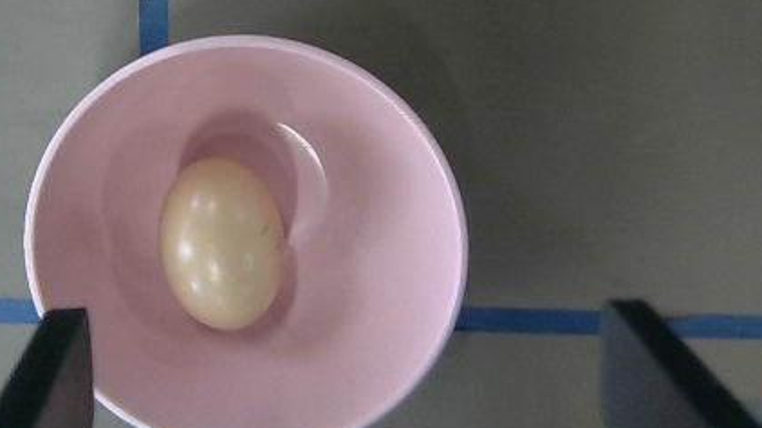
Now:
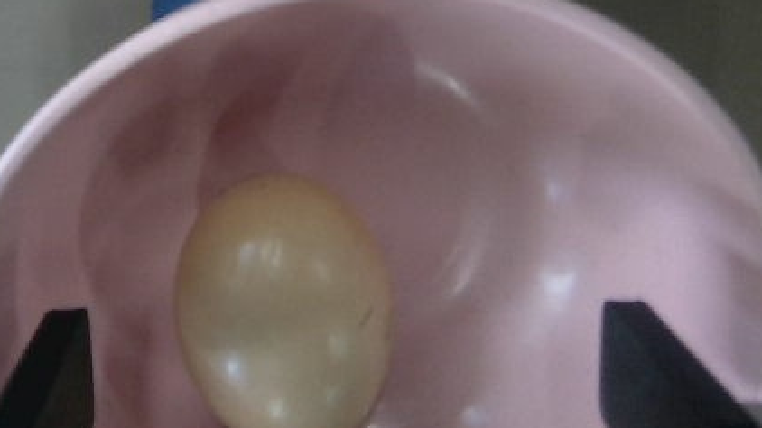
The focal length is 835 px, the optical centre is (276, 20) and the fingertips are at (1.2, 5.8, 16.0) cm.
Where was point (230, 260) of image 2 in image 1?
[186, 207]
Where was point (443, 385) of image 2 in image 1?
[314, 287]
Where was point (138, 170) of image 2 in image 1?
[135, 162]
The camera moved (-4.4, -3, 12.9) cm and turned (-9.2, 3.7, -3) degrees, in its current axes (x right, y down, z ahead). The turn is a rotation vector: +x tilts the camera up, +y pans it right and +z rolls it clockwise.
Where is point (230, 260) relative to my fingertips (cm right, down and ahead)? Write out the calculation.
Match in image 1: (186, 207)
Lens distortion: small
Without the rotation = (186, 207) rotated by (9.2, -3.7, 3) degrees = (127, 65)
Disparity in y = 65 − 260 = -195 px
Pixels from centre = 65 − 20 = 45 px
Depth = (focal length × move down − pixels from centre × move ahead) / disparity = (835 × (-3) − 45 × 12.9) / (-195) = (-2505 − 580.5) / (-195) = -3085.5 / (-195) = 15.8 cm
Right of the camera = (x − centre x) × depth / focal length = (230 − 276) × 15.8 / 835 = -0.9 cm
Down from the camera = (y − centre y) × depth / focal length = (260 − 20) × 15.8 / 835 = 4.5 cm
From the fingertips = (right, down, depth) − fingertips = (-0.9, 4.5, 15.8) − (1.2, 5.8, 16.0) = (-2.1, -1.3, -0.2) cm
Between the fingers? maybe
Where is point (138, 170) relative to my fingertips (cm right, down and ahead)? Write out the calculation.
Match in image 1: (135, 162)
Lens distortion: small
Without the rotation = (135, 162) rotated by (9.2, -3.7, 3) degrees = (77, 19)
Disparity in y = 19 − 170 = -151 px
Pixels from centre = 19 − 20 = -1 px
Depth = (focal length × move down − pixels from centre × move ahead) / disparity = (835 × (-3) − (-1) × 12.9) / (-151) = (-2505 − (-12.9)) / (-151) = -2492.1 / (-151) = 16.5 cm
Right of the camera = (x − centre x) × depth / focal length = (138 − 276) × 16.5 / 835 = -2.7 cm
Down from the camera = (y − centre y) × depth / focal length = (170 − 20) × 16.5 / 835 = 3.0 cm
From the fingertips = (right, down, depth) − fingertips = (-2.7, 3.0, 16.5) − (1.2, 5.8, 16.0) = (-3.9, -2.8, 0.5) cm
Between the fingers? no
